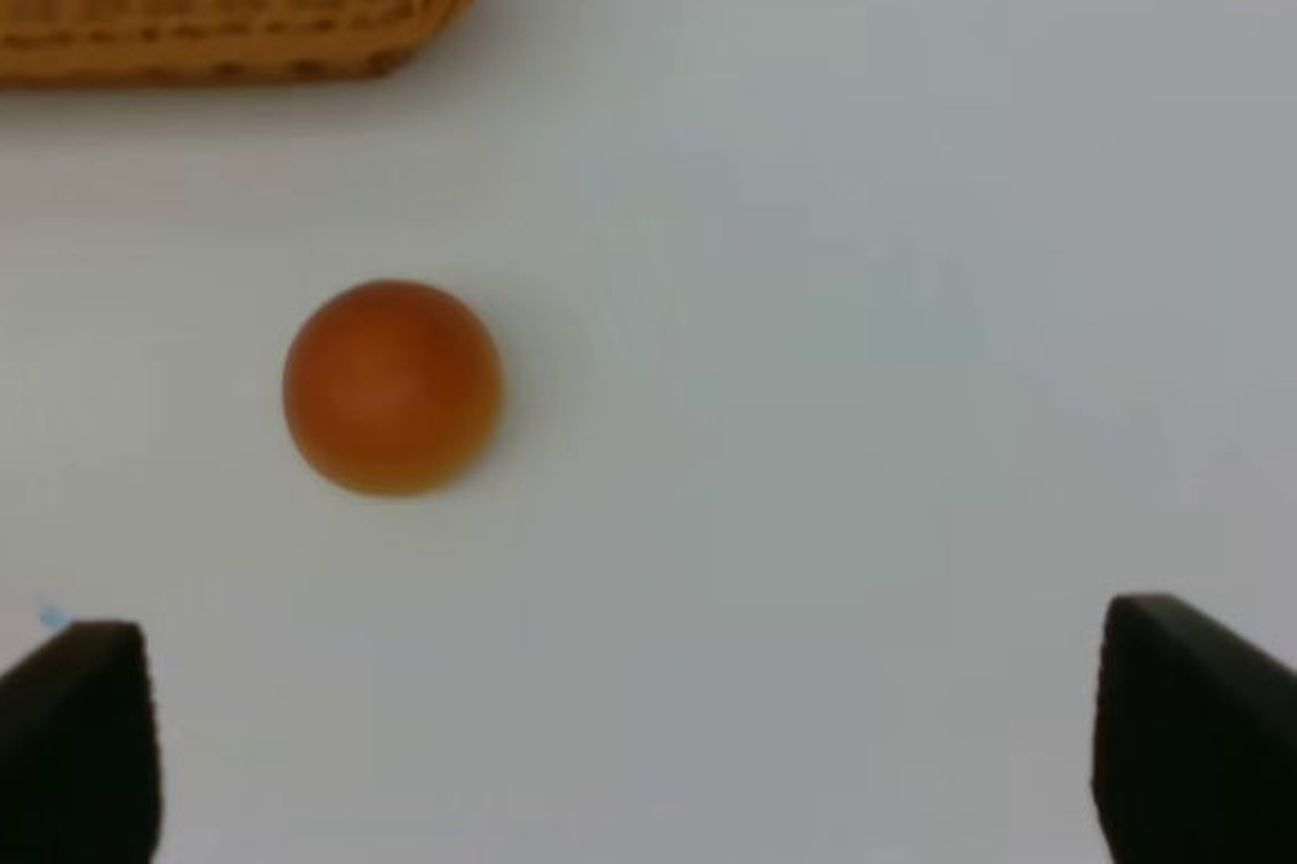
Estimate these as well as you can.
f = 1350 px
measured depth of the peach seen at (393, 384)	380 mm.
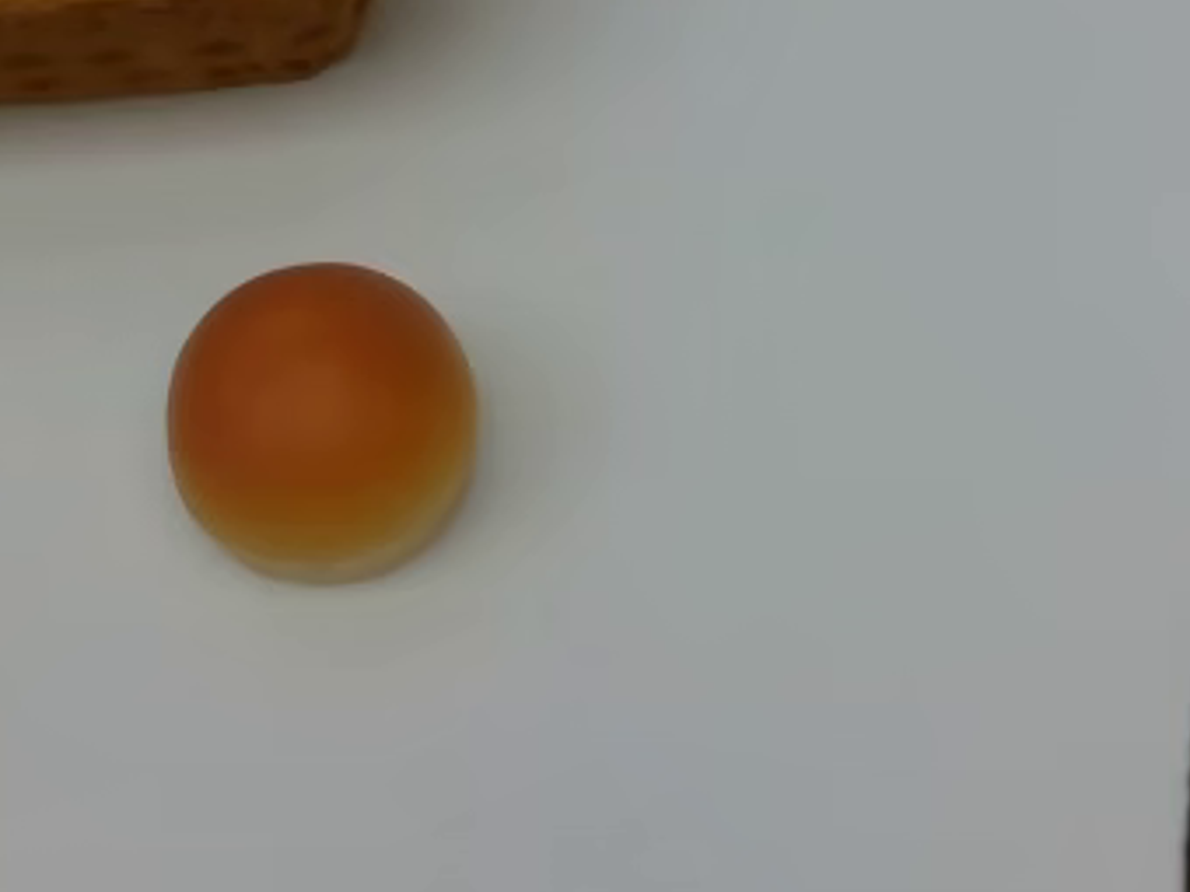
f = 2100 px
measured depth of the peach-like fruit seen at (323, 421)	416 mm.
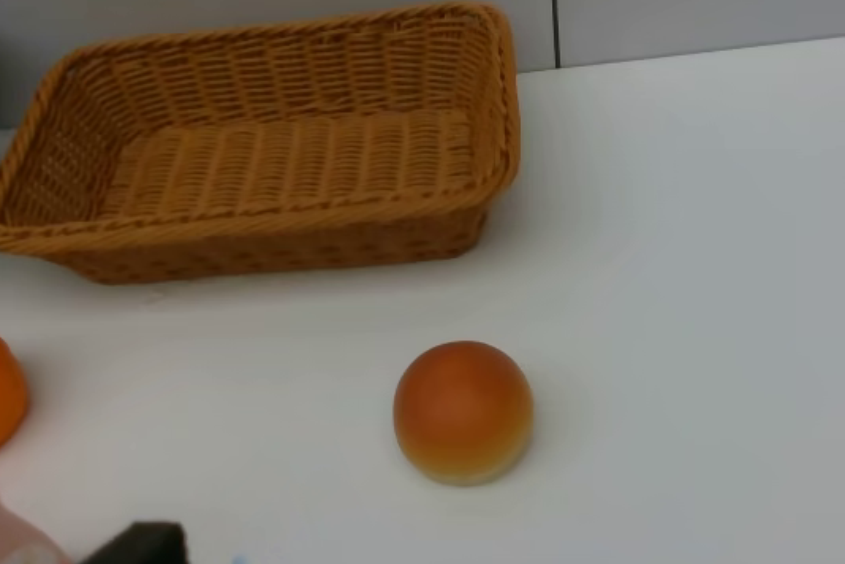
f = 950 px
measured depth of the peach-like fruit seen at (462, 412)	416 mm.
